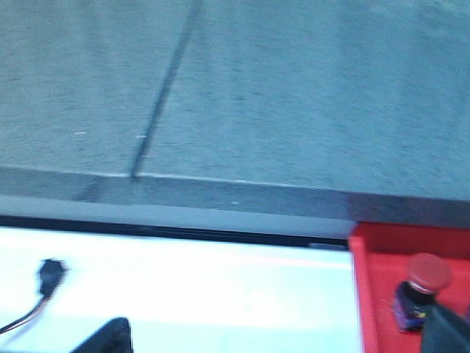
Nudging the red button at (x=428, y=270) sideways with fingers on its left side in the camera's view: toward the gripper or away from the gripper? Return JSON. Answer: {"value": "away from the gripper"}
Could the gripper sweep through the whole right half of the photo and hit the red button at (x=428, y=270)? Return JSON. Answer: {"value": "yes"}
